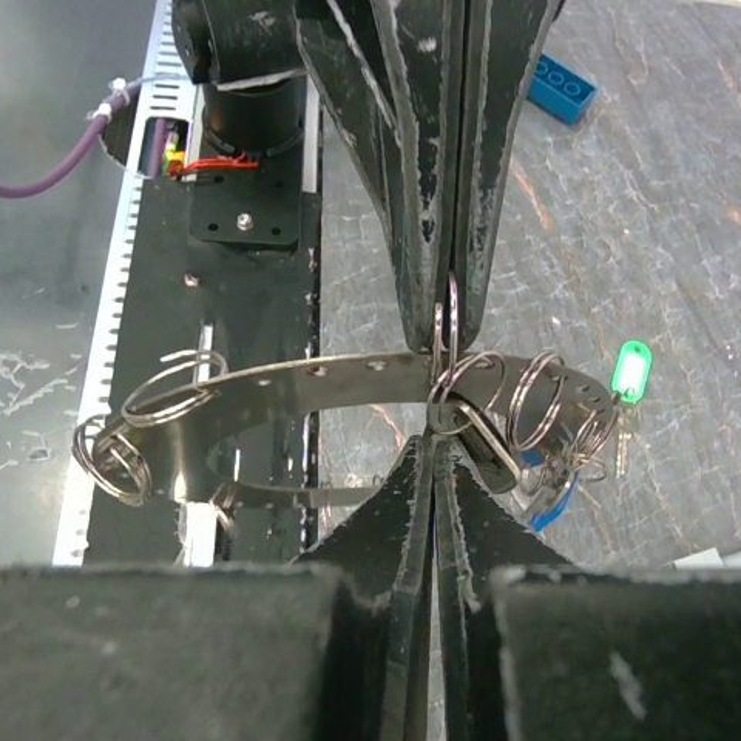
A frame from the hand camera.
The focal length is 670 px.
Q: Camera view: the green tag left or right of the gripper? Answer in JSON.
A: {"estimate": "right"}
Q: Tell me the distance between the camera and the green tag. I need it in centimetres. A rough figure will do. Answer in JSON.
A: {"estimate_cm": 46}
